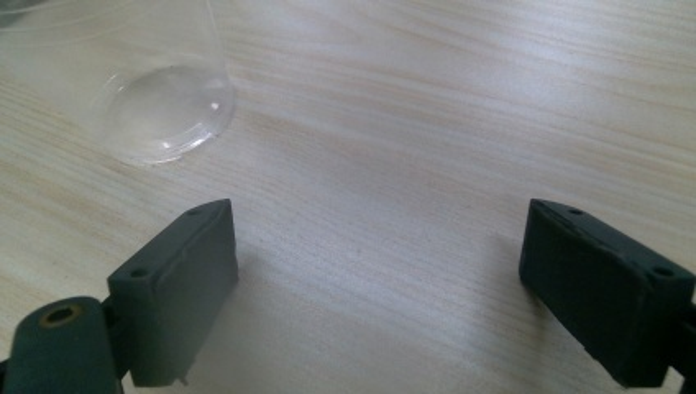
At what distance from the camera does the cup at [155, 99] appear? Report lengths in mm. 119 mm.
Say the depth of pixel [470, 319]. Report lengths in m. 0.098 m.
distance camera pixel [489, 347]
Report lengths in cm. 9.5 cm.
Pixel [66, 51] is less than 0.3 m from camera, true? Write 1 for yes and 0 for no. 1
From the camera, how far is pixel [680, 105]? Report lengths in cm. 13.5 cm.
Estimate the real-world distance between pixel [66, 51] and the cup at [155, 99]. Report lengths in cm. 5.5 cm.
